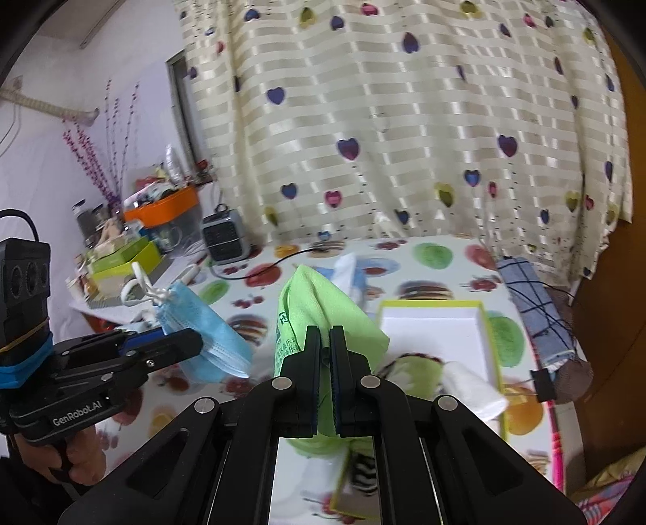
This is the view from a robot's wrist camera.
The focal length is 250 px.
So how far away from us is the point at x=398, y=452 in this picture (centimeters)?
4.7
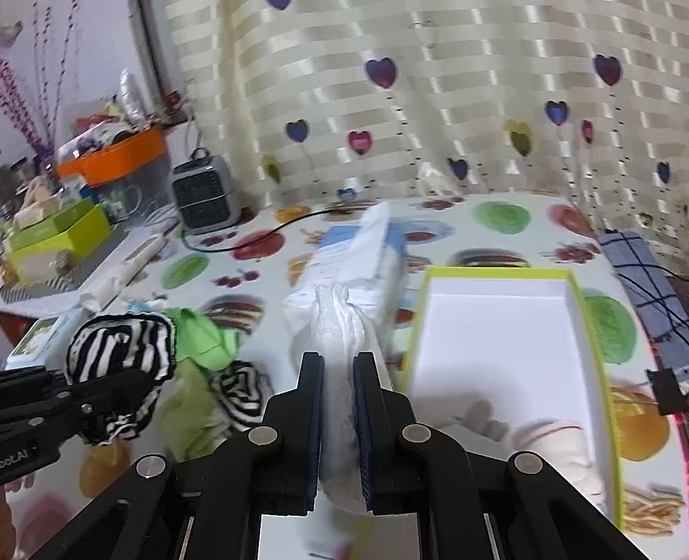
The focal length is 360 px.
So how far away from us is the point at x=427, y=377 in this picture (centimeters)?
28.5
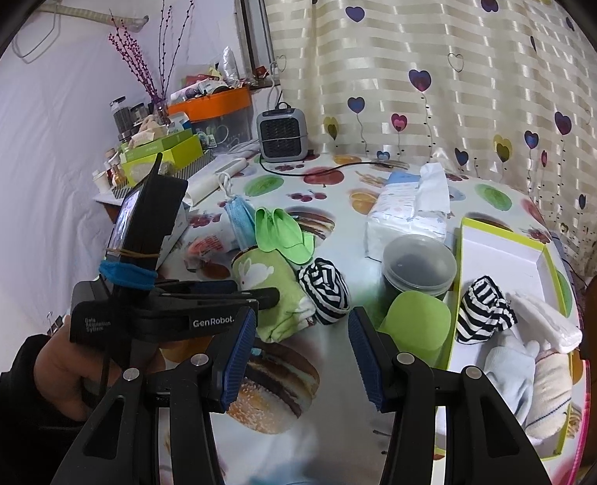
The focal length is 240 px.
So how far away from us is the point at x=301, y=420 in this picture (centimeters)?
14.9
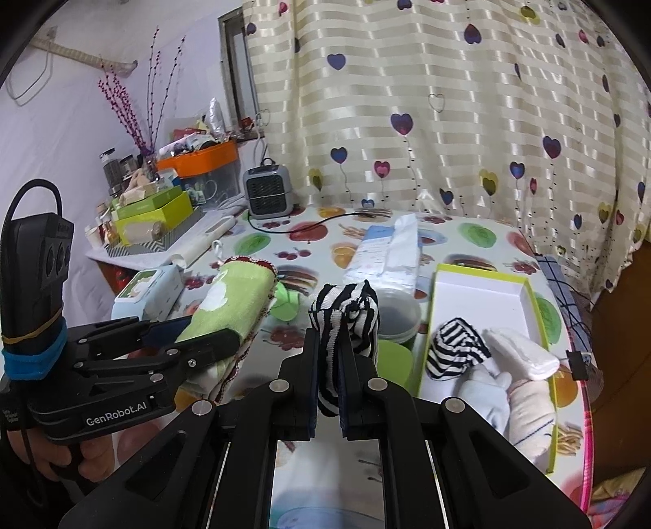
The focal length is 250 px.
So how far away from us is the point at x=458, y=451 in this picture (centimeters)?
4.6
